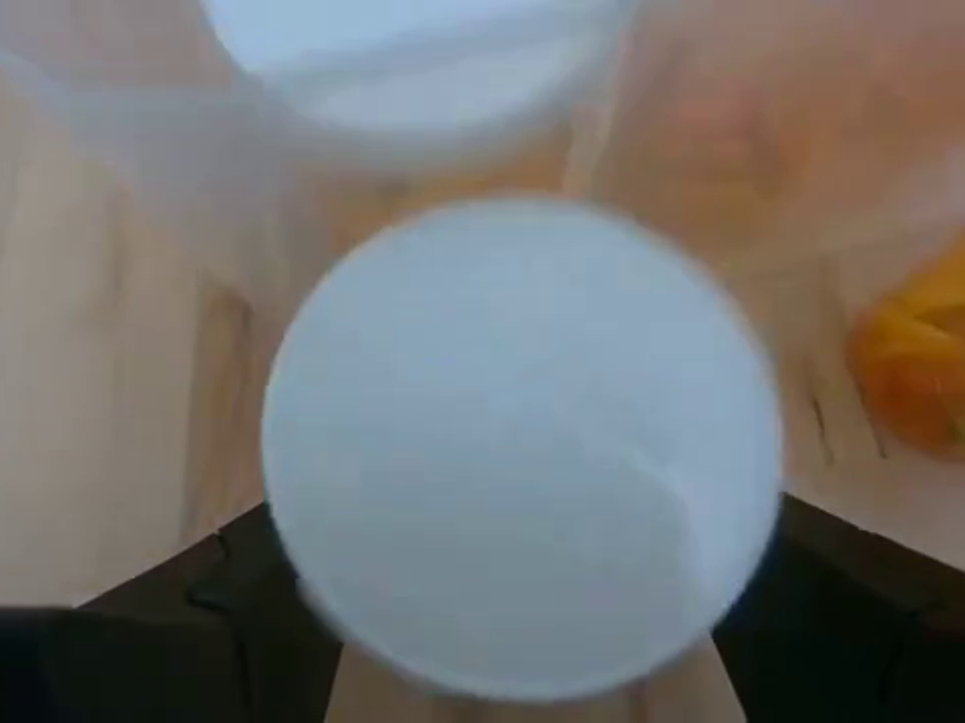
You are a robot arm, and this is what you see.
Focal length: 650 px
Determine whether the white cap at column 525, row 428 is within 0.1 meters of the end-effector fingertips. yes
